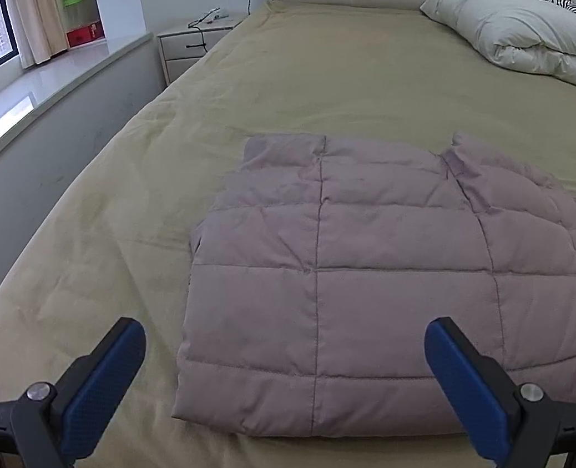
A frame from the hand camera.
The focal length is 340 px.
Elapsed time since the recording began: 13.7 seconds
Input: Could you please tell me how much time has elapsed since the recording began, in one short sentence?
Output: 13.7 seconds have elapsed since the recording began.
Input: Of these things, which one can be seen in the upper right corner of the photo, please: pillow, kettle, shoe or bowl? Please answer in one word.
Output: Pillow
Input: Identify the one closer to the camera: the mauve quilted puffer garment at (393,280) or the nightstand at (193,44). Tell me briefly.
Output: The mauve quilted puffer garment, I think.
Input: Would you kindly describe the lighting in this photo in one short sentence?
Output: The lighting is soft and fairly even, without harsh shadows.
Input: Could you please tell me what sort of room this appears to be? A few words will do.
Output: A bedroom
